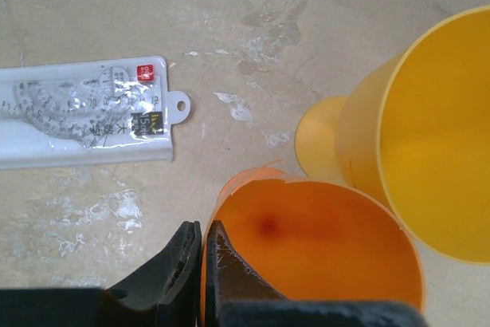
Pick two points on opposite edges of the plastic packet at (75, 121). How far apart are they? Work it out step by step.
Real span ~ 8.1 cm
Opposite edges: (71, 64), (78, 163)
Span in the image = sqrt((78 - 71)**2 + (163 - 64)**2) = 99 px
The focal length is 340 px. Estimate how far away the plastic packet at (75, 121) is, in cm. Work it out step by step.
Depth = focal length * real span / span in the image = 340 * 8.1 / 99 = 27.8 cm
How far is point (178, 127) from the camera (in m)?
0.279
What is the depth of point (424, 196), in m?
0.168
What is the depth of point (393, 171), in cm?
19.8
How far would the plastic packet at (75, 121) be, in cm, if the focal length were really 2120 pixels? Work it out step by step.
Depth = focal length * real span / span in the image = 2120 * 8.1 / 99 = 173.5 cm
